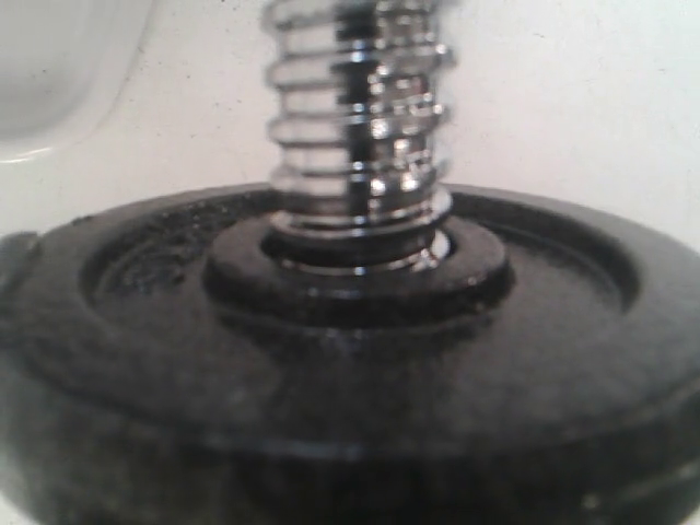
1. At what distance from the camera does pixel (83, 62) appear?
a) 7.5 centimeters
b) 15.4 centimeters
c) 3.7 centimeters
b) 15.4 centimeters
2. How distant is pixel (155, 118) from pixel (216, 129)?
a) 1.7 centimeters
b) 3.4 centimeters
a) 1.7 centimeters
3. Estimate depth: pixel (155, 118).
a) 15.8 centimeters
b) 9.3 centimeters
a) 15.8 centimeters
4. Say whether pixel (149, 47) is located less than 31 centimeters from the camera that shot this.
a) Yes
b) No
a) Yes
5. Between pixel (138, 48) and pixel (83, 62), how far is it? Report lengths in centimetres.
1.5 centimeters.
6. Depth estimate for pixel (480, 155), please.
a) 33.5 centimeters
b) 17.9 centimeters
b) 17.9 centimeters
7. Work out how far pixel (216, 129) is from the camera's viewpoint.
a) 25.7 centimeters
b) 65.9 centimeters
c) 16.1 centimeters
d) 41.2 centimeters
c) 16.1 centimeters
